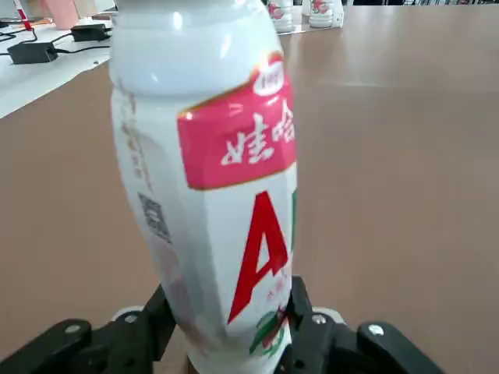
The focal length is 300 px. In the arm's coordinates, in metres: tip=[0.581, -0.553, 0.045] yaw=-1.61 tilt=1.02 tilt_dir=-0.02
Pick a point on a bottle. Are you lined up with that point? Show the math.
Bottle: pixel (203, 128)
Where the gripper would land if lowered straight down: (241, 331)
Offset right in the picture: about 0.004 m
Offset up in the picture: about -0.031 m (measured parallel to the ground, though from here the point appears above the landing spot)
Picture right, in the arm's axes = (cos(yaw), sin(yaw)) = (cos(-1.61), sin(-1.61)) = (-0.039, -0.999)
Picture up, in the arm's axes = (-sin(yaw), cos(yaw)) = (0.999, -0.039)
Move = offset right * picture right + offset up * picture up = 0.004 * (-0.039, -0.999) + (-0.031) * (0.999, -0.039) = (-0.031, -0.003) m
Target = tip + move = (0.581, -0.553) + (-0.031, -0.003) = (0.550, -0.556) m
Distance to move = sqrt((-0.031)^2 + (-0.003)^2) = 0.031 m
Lined up (within 0.02 m)? 0.031 >= 0.02, so no
